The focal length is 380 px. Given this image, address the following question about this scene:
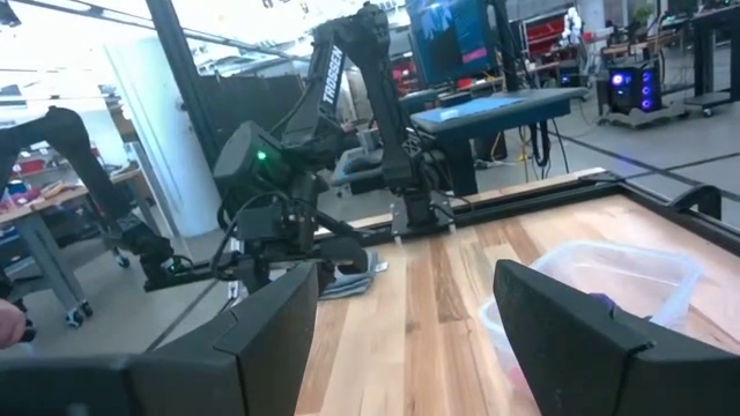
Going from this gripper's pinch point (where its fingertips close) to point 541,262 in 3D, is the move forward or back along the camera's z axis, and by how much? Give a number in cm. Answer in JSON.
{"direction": "forward", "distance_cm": 27.8}

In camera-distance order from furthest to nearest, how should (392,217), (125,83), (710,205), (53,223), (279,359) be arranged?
(125,83) > (53,223) > (392,217) > (710,205) > (279,359)

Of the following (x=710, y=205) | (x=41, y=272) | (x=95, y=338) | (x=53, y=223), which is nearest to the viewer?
(x=710, y=205)

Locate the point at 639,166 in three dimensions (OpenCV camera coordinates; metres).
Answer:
(2.266, -0.364, 3.133)

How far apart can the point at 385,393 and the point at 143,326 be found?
279.2 centimetres

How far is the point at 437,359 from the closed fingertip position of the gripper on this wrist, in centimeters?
34.5

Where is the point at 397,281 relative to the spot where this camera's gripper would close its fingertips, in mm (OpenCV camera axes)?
(31, 95, 492)

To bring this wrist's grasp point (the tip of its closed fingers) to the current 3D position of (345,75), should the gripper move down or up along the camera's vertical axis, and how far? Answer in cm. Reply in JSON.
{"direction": "up", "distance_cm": 22.6}

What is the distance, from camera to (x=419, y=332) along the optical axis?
1.536 feet

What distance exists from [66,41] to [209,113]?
4.42 meters

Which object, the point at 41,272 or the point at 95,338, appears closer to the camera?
the point at 95,338

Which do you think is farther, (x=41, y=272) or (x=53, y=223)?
(x=53, y=223)

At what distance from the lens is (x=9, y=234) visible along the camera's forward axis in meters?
2.89

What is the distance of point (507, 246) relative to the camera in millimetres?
614

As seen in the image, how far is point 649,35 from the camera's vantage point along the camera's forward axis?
14.207 ft

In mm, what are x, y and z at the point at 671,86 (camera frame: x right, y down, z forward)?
(3592, -1485, 4445)

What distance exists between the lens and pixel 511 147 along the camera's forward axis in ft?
14.52

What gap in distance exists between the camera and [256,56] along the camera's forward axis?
492.4 cm

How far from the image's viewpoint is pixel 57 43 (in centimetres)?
377.7

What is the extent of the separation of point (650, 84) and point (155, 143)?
17.774 feet

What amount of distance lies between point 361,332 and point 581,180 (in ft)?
1.81

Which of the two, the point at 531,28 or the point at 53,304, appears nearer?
the point at 53,304

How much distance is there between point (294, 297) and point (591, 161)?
409.7 cm

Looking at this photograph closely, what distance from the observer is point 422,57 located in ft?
4.10

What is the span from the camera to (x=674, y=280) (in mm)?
352

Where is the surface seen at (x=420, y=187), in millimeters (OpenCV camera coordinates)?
(95, -43, 728)

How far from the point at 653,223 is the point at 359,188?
0.75 m
